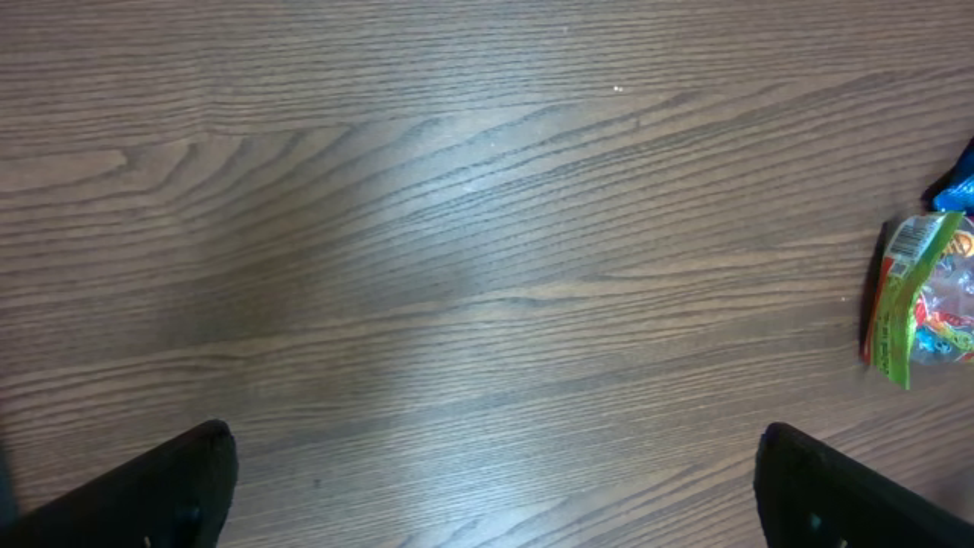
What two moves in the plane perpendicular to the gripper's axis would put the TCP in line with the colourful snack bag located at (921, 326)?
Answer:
right by 0.337 meters, down by 0.131 meters
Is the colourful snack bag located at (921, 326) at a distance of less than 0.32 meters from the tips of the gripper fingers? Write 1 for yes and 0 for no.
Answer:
0
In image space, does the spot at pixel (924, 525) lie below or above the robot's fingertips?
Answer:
below
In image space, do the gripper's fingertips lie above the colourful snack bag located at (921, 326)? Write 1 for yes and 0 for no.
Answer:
0
